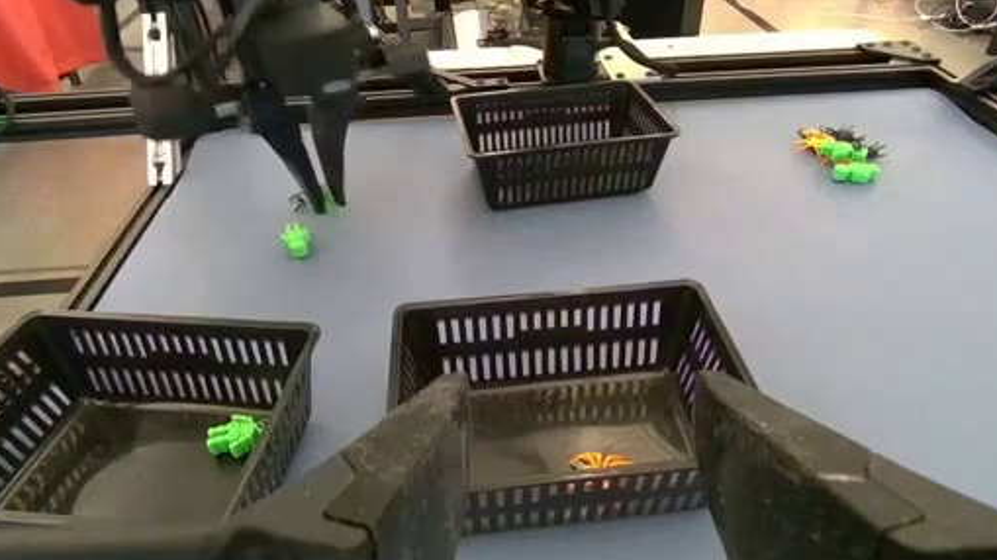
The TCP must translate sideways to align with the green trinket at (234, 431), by 15.0 centimeters to the left.
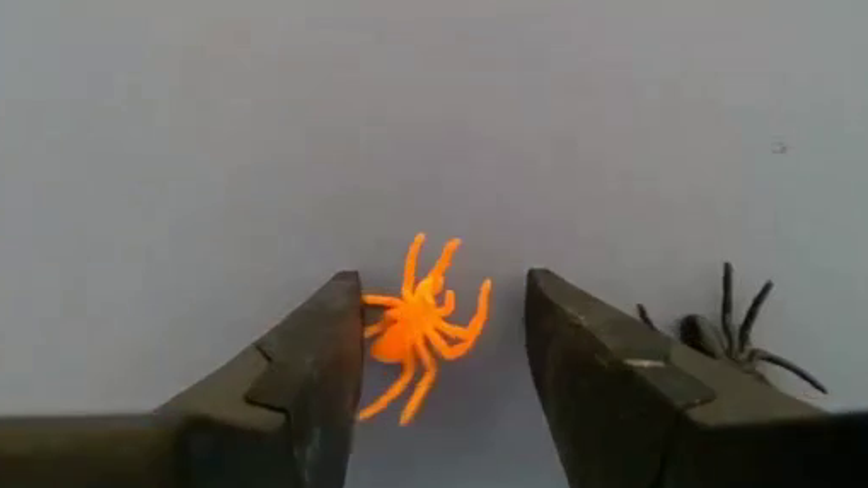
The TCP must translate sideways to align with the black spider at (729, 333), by 5.2 centimeters to the right.
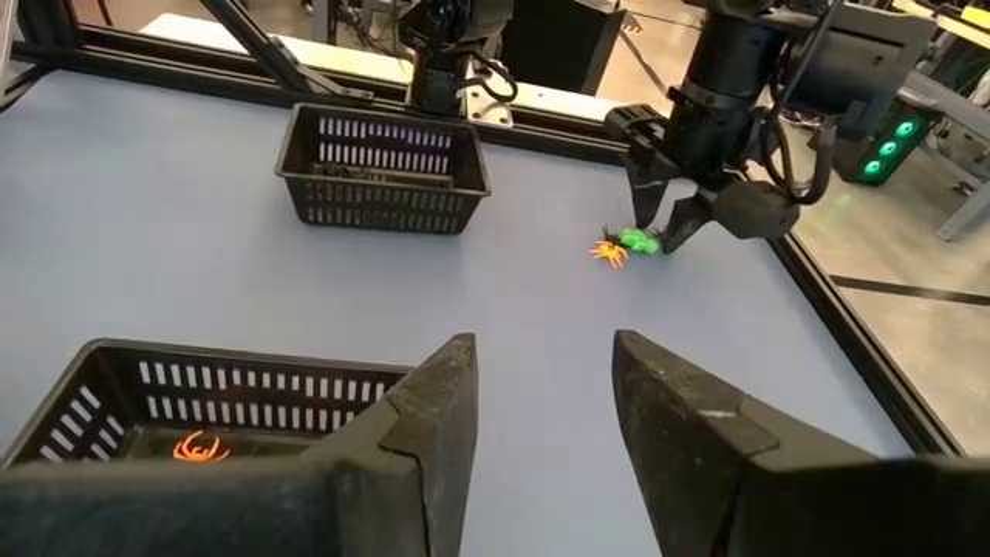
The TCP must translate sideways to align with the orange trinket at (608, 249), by 9.3 centimeters to the right.
